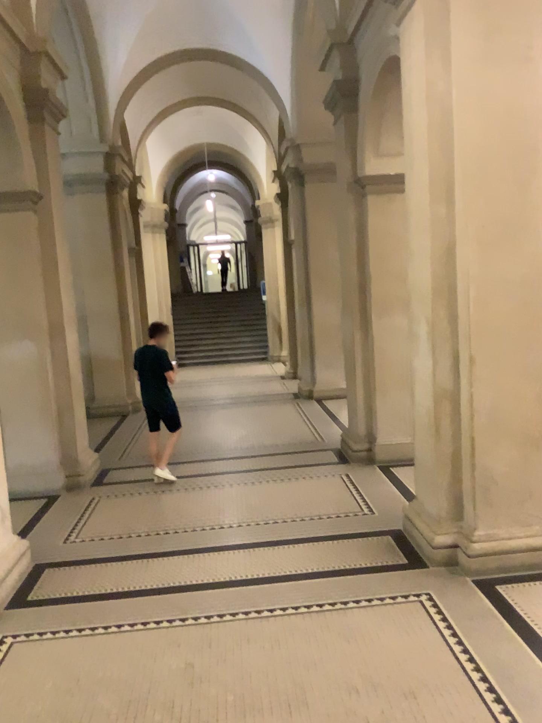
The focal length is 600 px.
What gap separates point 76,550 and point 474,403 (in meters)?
3.30

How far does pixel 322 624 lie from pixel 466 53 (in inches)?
145

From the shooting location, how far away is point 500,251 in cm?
397

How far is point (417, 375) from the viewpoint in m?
4.54

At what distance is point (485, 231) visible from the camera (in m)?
3.99

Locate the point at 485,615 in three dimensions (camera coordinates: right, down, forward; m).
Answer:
(1.28, 1.54, 3.59)

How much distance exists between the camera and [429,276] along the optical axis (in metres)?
4.25

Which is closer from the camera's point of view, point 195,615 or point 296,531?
point 195,615

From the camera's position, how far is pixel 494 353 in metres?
4.06

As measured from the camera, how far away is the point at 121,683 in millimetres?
3172

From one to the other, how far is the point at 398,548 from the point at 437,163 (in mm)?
2809

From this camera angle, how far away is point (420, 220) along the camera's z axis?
170 inches

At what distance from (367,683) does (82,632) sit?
1782 millimetres

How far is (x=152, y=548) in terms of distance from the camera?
482 cm

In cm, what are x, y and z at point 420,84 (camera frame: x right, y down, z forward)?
(101, -188, 409)

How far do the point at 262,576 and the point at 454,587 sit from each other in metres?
1.32

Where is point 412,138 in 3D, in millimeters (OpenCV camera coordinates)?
(990, -1561, 4227)

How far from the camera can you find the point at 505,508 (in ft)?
13.6

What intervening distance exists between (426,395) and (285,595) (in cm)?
174
